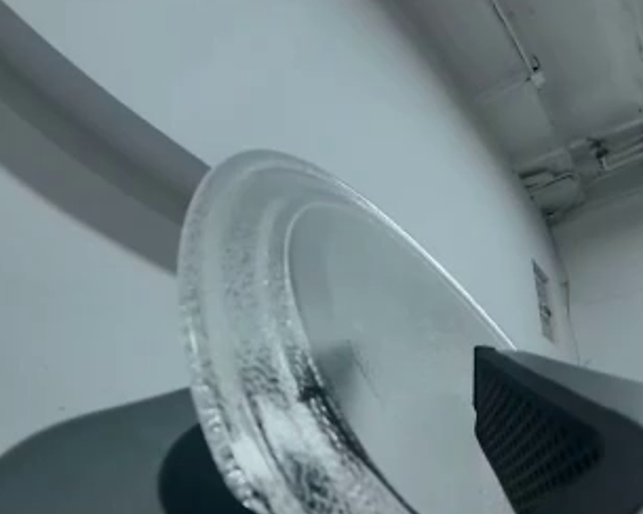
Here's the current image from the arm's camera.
**Depth estimate for the surface at (x=627, y=55), please. In feet, please. No need to be exact.**
4

**Depth estimate for the surface at (x=614, y=367), please. In feet, please. No need to be exact.**
6

**Depth estimate for the surface at (x=610, y=251), please. In feet, please. No need to be exact.**
7

**Depth estimate for the surface at (x=329, y=24), please. In feet, please. No need to be exact.**
3

